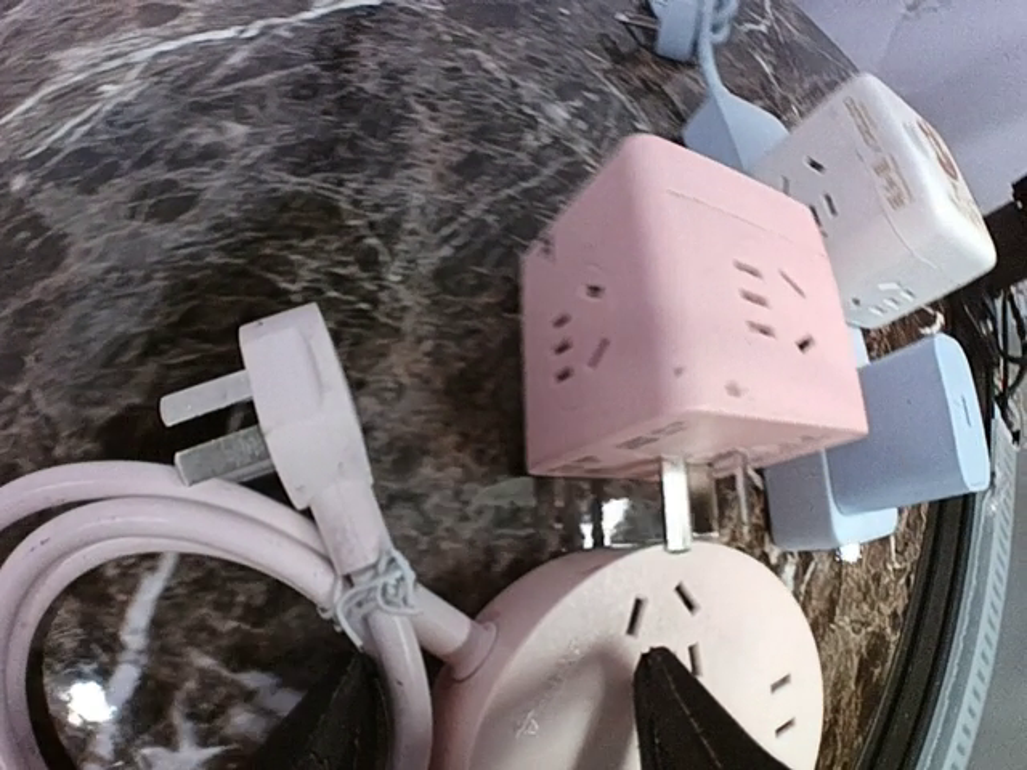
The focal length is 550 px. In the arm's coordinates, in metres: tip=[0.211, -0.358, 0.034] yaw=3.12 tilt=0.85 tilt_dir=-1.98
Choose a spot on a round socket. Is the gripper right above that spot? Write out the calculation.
Round socket: at (642, 642)
Going straight down, the gripper lands at: (513, 678)
Offset right in the picture ≈ 0.025 m
Offset up in the picture ≈ 0.005 m
Picture right, in the arm's axes = (cos(yaw), sin(yaw)) = (cos(3.12), sin(3.12)) = (-1.000, 0.022)
Picture up, in the arm's axes = (-sin(yaw), cos(yaw)) = (-0.022, -1.000)
Move = offset right × picture right + offset up × picture up = 0.025 × (-1.000, 0.022) + 0.005 × (-0.022, -1.000) = (-0.025, -0.004) m
New position = tip + move = (0.211, -0.358) + (-0.025, -0.004) = (0.186, -0.362) m
Length of the move = √((-0.025)² + (-0.004)²) = 0.025 m
Lined up (within 0.02 m)? 0.025 ≥ 0.02, so no
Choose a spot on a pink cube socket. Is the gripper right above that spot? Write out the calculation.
Pink cube socket: at (690, 321)
Going straight down, the gripper lands at: (513, 678)
Offset right in the picture ≈ 0.018 m
Offset up in the picture ≈ 0.058 m
Picture right, in the arm's axes = (cos(yaw), sin(yaw)) = (cos(3.12), sin(3.12)) = (-1.000, 0.022)
Picture up, in the arm's axes = (-sin(yaw), cos(yaw)) = (-0.022, -1.000)
Move = offset right × picture right + offset up × picture up = 0.018 × (-1.000, 0.022) + 0.058 × (-0.022, -1.000) = (-0.019, -0.058) m
New position = tip + move = (0.211, -0.358) + (-0.019, -0.058) = (0.192, -0.416) m
Length of the move = √((-0.019)² + (-0.058)²) = 0.061 m
Lined up (within 0.02 m)? 0.061 ≥ 0.02, so no
